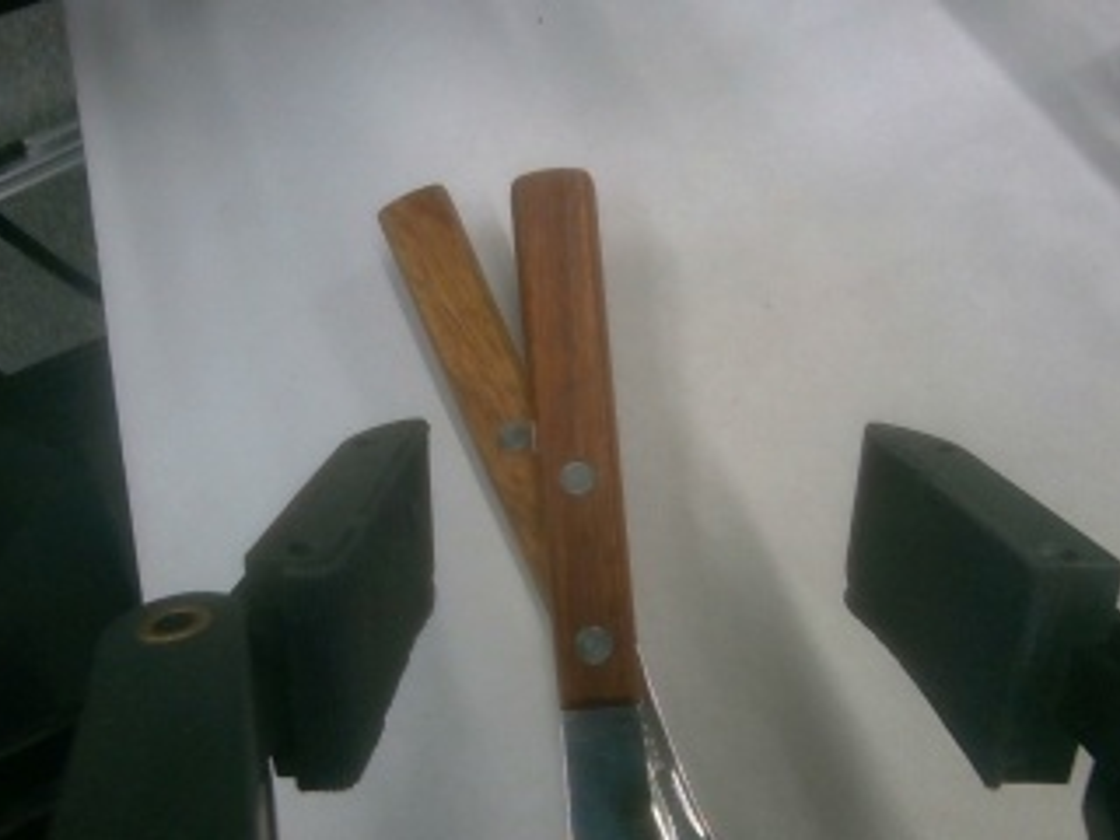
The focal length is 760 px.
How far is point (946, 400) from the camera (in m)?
0.146
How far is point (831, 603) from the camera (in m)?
0.136
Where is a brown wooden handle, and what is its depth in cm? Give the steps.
Location: (554, 225)
Edges: (550, 174), (601, 704)
Size in the image = sqrt((601 - 550)**2 + (704 - 174)**2) = 532 px
True size ~ 9.5 cm
Depth = focal length * true size / size in the image = 760 * 9.5 / 532 = 13.6 cm
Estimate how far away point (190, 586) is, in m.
0.157
